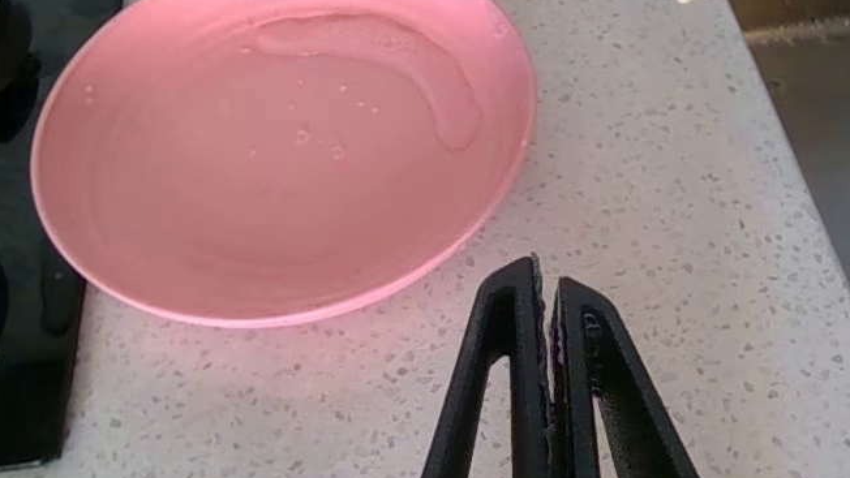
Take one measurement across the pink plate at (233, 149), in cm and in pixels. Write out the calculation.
Real size: about 19.8 cm
Edges: (37, 206), (531, 65)
Apparent size = sqrt((531 - 37)^2 + (206 - 65)^2) = 514 px
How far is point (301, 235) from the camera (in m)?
0.337
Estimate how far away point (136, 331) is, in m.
0.321
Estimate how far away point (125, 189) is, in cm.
34.9
